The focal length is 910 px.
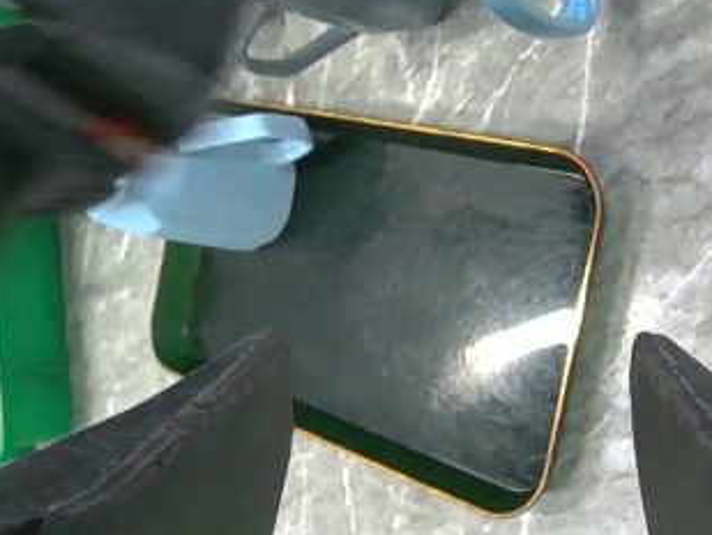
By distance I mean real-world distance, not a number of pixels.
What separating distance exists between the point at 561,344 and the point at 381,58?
0.20 m

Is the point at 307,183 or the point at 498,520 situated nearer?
the point at 498,520

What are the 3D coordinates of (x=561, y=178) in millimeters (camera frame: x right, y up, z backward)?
(103, 44, -443)

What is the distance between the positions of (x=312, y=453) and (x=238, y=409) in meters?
0.45

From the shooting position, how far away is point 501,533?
0.46 m

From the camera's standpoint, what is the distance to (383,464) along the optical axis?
19.38 inches

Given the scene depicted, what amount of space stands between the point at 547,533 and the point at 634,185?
0.580 feet

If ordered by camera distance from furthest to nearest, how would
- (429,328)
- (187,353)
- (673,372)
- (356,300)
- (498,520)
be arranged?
(187,353) → (356,300) → (429,328) → (498,520) → (673,372)

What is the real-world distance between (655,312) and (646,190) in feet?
0.19

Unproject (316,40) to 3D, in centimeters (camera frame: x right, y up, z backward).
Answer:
(-2.2, 13.7, -55.1)

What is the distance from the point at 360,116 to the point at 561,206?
0.431ft

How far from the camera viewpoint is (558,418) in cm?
42.2

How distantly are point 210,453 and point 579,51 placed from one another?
381 mm

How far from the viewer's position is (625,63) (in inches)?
16.75

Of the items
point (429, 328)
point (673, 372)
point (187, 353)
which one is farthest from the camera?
point (187, 353)

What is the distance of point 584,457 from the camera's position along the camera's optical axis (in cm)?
43.1

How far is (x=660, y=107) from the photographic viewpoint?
1.351ft

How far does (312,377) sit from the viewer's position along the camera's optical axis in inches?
21.80

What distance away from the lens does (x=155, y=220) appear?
519 millimetres

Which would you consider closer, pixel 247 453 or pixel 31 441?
pixel 247 453

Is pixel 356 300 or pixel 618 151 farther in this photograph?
pixel 356 300

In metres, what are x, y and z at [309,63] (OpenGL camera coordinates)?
(-0.027, 0.125, -0.562)

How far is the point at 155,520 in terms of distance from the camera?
0.308 ft
